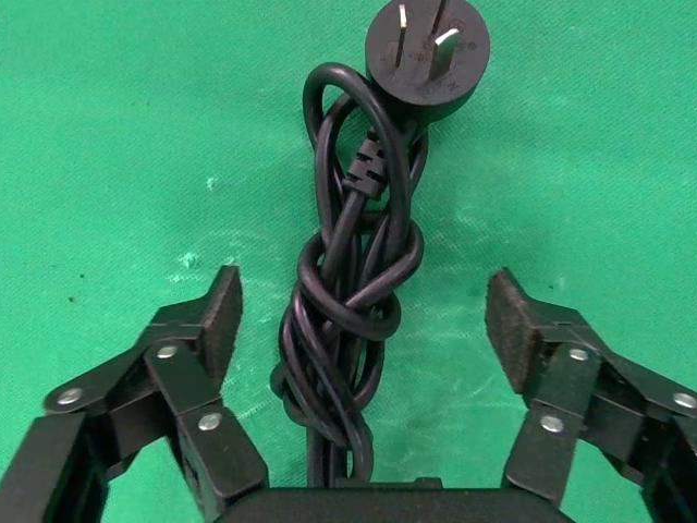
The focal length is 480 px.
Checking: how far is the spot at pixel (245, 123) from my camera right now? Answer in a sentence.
The distance from the camera to the spot at pixel (245, 123) is 171 mm.
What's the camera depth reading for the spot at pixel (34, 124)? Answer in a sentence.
In camera coordinates, the spot at pixel (34, 124) has a depth of 173 mm.
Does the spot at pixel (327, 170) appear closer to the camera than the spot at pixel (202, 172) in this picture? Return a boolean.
True
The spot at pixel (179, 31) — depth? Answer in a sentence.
The camera sees the spot at pixel (179, 31) at a depth of 167 mm.
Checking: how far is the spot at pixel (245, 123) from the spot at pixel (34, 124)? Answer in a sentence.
The straight-line distance between the spot at pixel (245, 123) and the spot at pixel (34, 124) is 80 mm.
